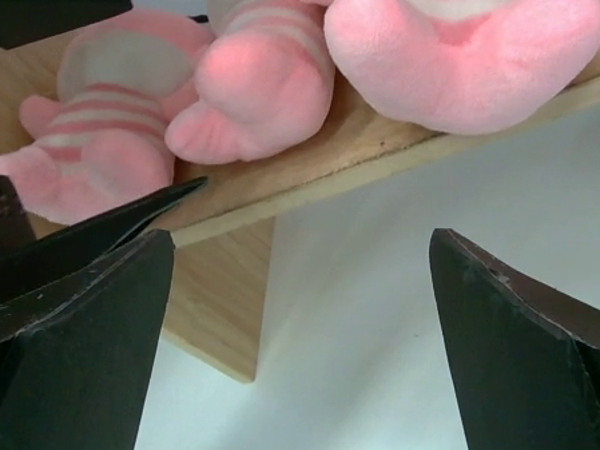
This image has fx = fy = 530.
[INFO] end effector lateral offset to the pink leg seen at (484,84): 65 mm to the right
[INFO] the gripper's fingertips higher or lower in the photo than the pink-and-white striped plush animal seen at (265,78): lower
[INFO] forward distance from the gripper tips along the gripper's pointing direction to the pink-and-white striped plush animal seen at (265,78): 99 mm
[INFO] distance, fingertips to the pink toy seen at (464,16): 102 mm
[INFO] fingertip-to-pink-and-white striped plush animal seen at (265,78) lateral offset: 18 mm to the left
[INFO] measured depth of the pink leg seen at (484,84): 188 mm
